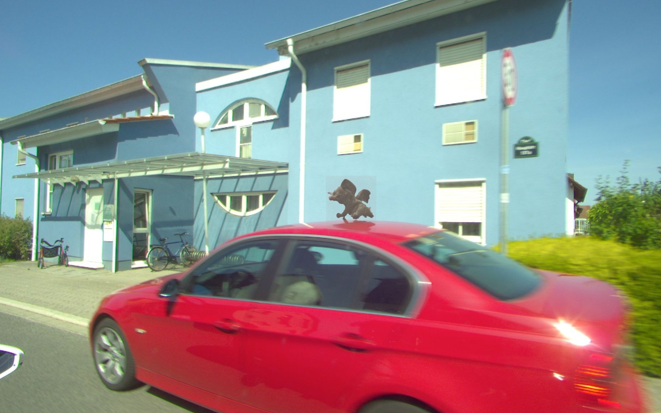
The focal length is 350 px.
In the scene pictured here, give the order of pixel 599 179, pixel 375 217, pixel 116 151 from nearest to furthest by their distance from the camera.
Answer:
pixel 375 217, pixel 599 179, pixel 116 151

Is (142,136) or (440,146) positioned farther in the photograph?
(142,136)

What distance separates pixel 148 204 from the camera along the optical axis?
35.4ft

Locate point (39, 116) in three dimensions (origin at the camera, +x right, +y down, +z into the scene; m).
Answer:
(-12.38, -3.66, 15.32)

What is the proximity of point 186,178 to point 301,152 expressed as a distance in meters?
4.81

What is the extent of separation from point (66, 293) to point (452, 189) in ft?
25.8

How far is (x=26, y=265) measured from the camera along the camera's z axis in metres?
10.7

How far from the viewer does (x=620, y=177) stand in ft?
26.7

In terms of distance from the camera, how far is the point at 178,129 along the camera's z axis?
11410 millimetres

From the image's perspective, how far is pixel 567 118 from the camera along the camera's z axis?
6130mm

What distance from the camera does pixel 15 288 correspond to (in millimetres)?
7273

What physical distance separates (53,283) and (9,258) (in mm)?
5871

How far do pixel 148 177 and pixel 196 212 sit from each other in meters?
1.89

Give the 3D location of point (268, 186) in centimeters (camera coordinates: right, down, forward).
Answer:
(-177, -55, 1024)

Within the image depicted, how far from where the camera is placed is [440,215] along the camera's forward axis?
726 centimetres

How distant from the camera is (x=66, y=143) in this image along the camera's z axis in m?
11.4

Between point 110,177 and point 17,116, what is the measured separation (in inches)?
534

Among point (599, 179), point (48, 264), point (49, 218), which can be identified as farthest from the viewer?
point (49, 218)

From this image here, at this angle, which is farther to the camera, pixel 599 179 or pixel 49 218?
pixel 49 218

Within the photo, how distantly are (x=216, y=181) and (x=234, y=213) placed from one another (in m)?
1.24

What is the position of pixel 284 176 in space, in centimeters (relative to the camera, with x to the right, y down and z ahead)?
(-129, -82, 997)

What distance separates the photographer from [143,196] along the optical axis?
40.8 ft
